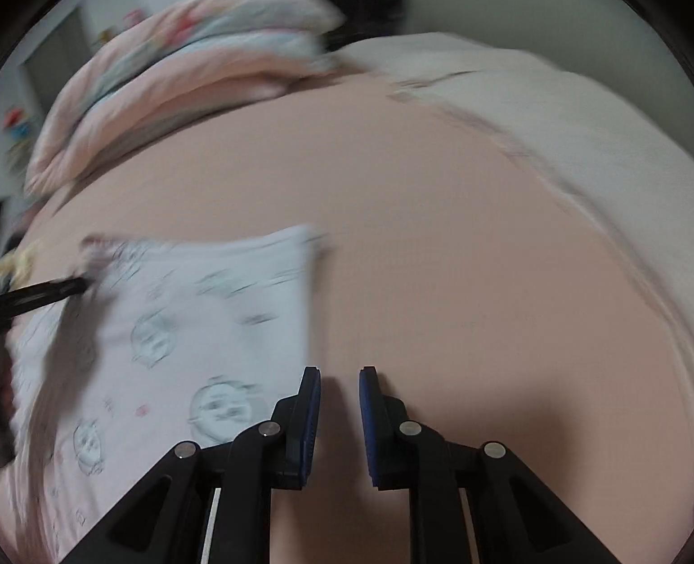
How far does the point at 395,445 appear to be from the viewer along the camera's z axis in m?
0.071

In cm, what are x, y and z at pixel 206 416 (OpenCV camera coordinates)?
(-6.7, 6.2, 10.7)

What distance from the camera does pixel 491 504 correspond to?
0.145 feet

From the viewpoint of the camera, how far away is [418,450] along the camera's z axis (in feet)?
0.213

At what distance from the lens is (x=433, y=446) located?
0.214 feet

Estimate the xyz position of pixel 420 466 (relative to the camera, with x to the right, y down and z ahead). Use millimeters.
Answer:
(19, 47, 58)

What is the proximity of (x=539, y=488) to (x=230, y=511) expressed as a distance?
7.6cm

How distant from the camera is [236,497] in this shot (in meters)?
0.045

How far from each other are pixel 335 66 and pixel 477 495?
0.746m

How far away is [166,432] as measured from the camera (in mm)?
102

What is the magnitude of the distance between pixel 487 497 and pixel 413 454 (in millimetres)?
26

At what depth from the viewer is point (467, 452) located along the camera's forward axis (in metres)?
0.066

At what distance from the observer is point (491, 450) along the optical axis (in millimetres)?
61

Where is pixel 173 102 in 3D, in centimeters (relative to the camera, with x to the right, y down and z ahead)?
(-38.3, -41.8, 43.9)

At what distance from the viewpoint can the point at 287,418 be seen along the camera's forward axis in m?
0.081

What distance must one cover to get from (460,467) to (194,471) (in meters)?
0.074
